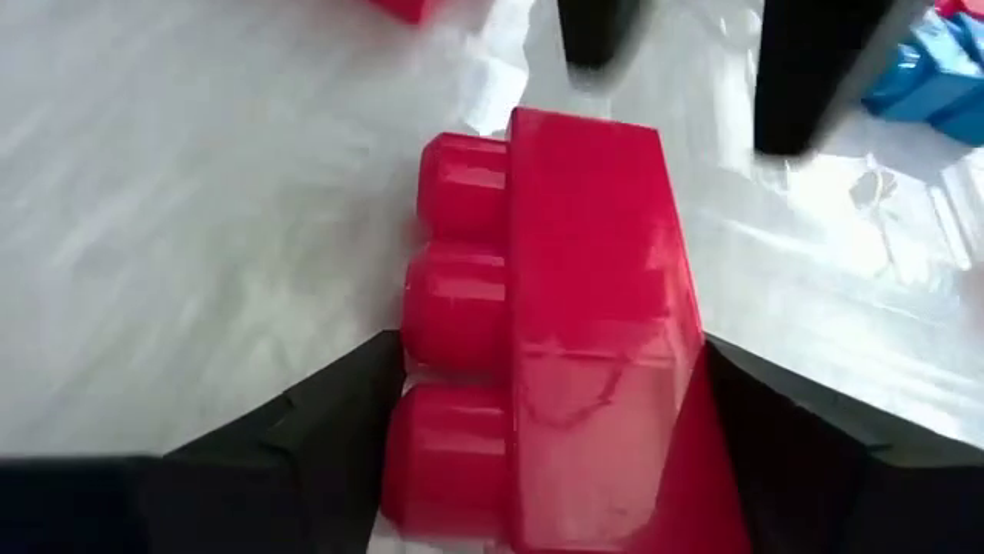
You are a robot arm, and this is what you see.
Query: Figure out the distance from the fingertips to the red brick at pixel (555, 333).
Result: ~19 millimeters
